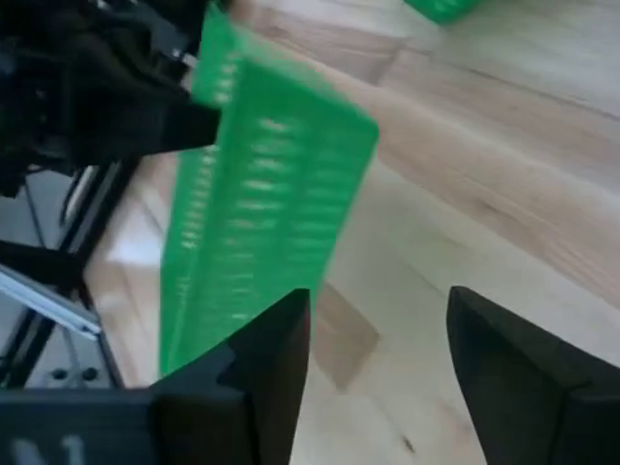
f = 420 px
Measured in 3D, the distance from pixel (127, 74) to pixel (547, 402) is 8.3 inches.
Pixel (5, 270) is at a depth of 19.7 inches.
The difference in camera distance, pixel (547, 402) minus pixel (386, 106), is -9.5 inches.
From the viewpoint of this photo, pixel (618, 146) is 7.5 inches away.
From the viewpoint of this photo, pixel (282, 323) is 3.3 inches away.
